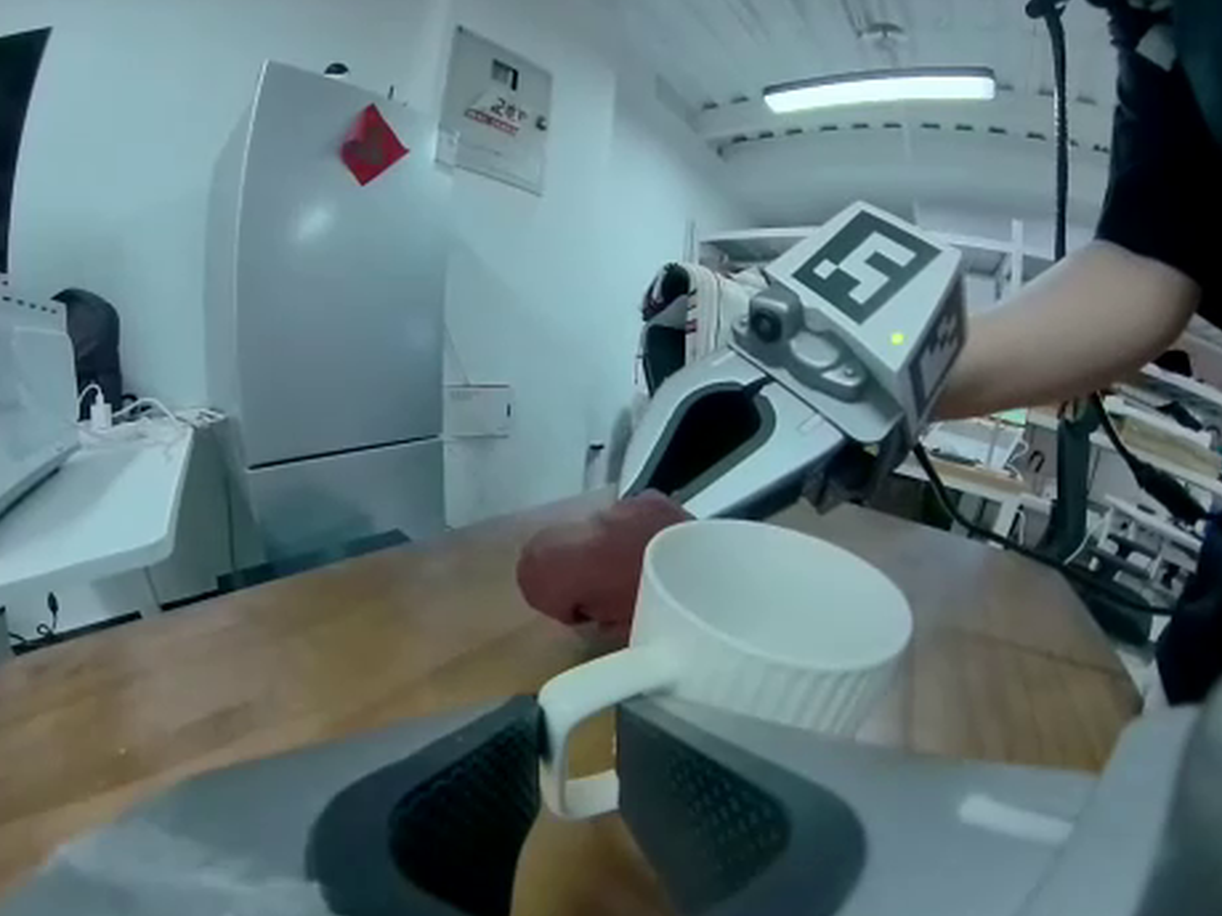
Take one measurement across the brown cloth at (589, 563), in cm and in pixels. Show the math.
True span ≈ 5.9 cm
Edges: (560, 619), (624, 500)
Span in pixels = √((624 − 560)² + (619 − 500)²) = 135 px
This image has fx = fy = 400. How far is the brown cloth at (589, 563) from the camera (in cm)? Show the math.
Distance from the camera = focal length × true span ÷ span in pixels = 400 × 5.9 ÷ 135 = 17.5 cm
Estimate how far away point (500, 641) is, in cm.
23.7
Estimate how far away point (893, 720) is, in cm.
17.4
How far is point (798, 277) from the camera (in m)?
0.17
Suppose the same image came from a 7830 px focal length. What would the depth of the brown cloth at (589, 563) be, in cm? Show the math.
Distance from the camera = focal length × true span ÷ span in pixels = 7830 × 5.9 ÷ 135 = 342.2 cm
